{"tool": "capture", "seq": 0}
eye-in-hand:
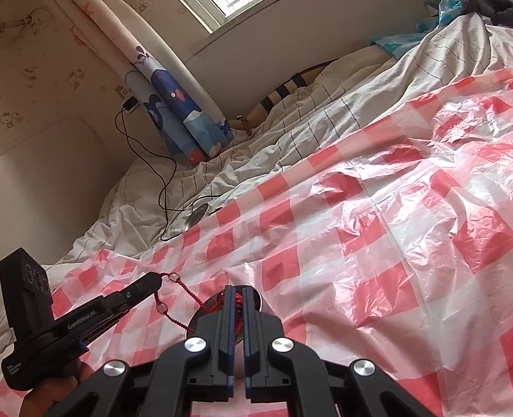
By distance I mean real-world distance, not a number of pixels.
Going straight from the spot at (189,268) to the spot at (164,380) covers 0.408 metres.
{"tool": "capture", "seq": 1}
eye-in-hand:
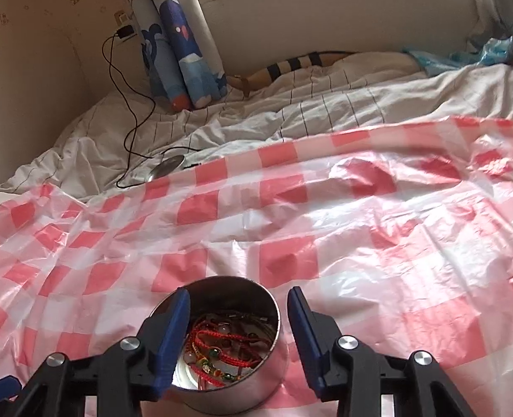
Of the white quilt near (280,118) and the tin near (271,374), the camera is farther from the white quilt.
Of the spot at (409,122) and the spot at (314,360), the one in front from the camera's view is the spot at (314,360).
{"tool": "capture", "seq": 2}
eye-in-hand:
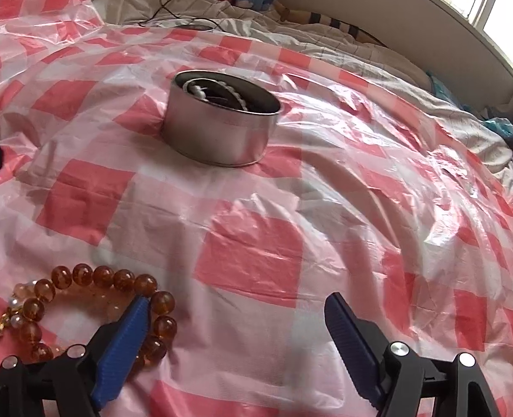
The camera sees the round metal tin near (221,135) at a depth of 0.185 metres.
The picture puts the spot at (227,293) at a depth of 0.124 metres.
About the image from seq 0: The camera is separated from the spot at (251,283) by 0.341 metres.
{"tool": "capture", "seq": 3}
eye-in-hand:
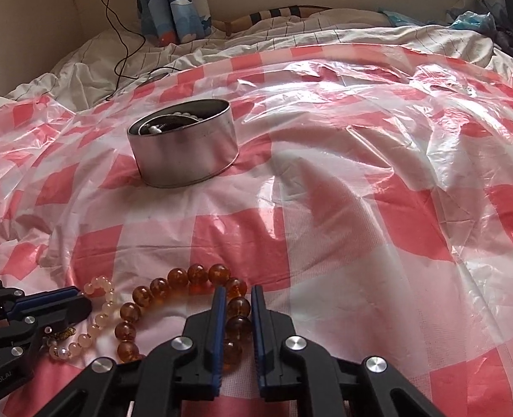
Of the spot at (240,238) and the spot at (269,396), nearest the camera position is the spot at (269,396).
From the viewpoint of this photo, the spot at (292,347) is 0.073 metres away.
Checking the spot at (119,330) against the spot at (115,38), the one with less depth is the spot at (119,330).
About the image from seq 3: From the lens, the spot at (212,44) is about 0.707 metres away.
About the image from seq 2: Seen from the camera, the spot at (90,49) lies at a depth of 0.284 metres.
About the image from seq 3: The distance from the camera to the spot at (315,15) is 0.701 metres.
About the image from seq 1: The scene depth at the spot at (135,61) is 0.815 metres.
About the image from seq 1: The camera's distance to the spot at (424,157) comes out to 0.308 metres.
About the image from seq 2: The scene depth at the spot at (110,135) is 0.176 metres.
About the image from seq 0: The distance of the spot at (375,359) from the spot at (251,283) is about 0.211 metres.
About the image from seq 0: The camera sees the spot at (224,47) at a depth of 0.879 metres.
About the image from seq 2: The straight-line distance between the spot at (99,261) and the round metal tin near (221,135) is 0.121 metres.
